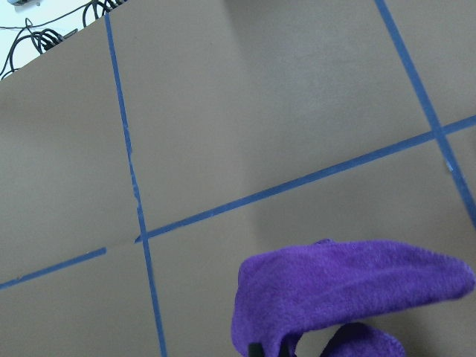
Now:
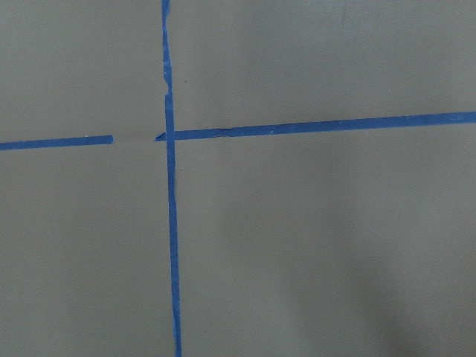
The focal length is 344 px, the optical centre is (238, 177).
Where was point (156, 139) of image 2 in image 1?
[135, 241]
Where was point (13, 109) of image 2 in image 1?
[37, 245]
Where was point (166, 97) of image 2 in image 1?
[137, 208]
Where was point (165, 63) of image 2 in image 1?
[134, 186]
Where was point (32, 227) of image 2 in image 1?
[55, 336]
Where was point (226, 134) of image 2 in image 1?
[182, 224]
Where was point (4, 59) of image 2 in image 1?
[29, 211]
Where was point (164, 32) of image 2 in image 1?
[130, 165]
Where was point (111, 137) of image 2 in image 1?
[104, 248]
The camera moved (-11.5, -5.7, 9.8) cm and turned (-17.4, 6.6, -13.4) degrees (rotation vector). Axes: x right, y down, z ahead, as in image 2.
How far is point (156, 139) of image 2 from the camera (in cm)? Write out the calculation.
Same point in image 1: (135, 241)
Lens distortion: small
With the camera's turn undone = (135, 241) rotated by (17.4, -6.6, 13.4) degrees = (90, 105)
Shift in x = 90 - 156 = -66 px
Pixels from centre = 90 - 238 = -148 px
Depth = (focal length * move right - pixels from centre * move ahead) / shift = (344 * (-11.5) - (-148) * 9.8) / (-66) = (-3956 - (-1450.4)) / (-66) = -2505.6 / (-66) = 38.0 cm
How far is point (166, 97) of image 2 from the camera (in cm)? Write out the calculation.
Same point in image 1: (137, 208)
Lens distortion: small
With the camera's turn undone = (137, 208) rotated by (17.4, -6.6, 13.4) degrees = (96, 71)
Shift in x = 96 - 166 = -70 px
Pixels from centre = 96 - 238 = -142 px
Depth = (focal length * move right - pixels from centre * move ahead) / shift = (344 * (-11.5) - (-142) * 9.8) / (-70) = (-3956 - (-1391.6)) / (-70) = -2564.4 / (-70) = 36.6 cm
